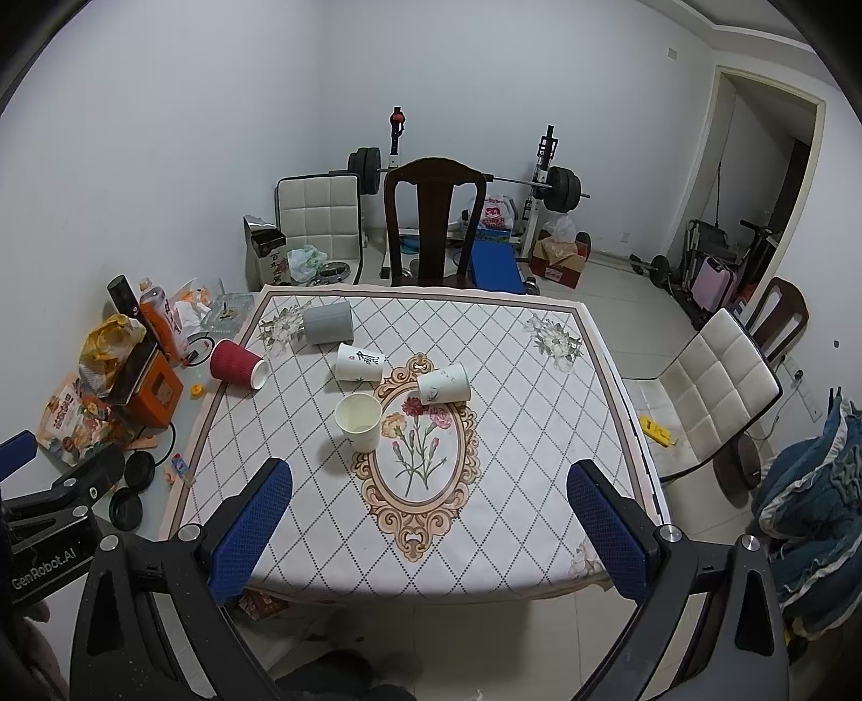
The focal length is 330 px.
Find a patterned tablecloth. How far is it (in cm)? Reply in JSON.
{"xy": [512, 486], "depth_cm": 52.9}
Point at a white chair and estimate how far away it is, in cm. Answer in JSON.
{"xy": [711, 387], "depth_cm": 85.1}
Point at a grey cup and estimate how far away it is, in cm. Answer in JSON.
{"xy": [329, 323], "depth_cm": 67.2}
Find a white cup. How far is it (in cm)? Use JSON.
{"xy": [444, 383], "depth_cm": 59.4}
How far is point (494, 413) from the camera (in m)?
0.63
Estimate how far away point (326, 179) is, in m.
1.30
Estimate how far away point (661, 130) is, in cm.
166.8
